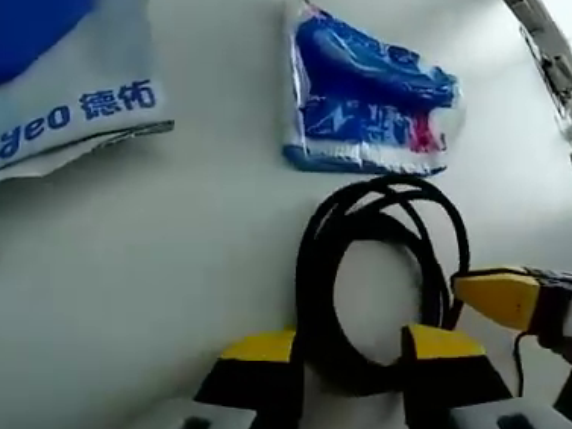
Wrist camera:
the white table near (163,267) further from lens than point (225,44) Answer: No.
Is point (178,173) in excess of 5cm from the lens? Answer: Yes.
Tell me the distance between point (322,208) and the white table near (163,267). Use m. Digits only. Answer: 0.073
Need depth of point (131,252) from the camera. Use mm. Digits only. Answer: 105
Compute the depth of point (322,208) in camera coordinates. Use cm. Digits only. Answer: 14.3
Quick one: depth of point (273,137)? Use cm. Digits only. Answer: 14.6
